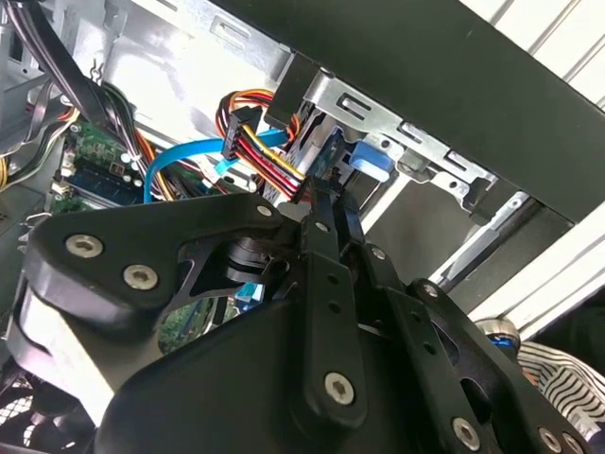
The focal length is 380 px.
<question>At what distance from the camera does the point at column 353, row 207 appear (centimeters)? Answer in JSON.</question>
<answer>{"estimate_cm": 14.8}</answer>
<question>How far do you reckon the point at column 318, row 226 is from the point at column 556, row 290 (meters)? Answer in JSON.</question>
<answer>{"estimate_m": 0.414}</answer>
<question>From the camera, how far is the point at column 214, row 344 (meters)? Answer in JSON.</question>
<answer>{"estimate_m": 0.069}</answer>
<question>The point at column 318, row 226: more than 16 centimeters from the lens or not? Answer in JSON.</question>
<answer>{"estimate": false}</answer>
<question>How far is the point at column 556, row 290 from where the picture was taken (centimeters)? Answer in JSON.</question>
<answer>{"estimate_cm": 41.2}</answer>
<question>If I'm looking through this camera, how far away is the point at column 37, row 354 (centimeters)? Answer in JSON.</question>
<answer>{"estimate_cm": 7.1}</answer>
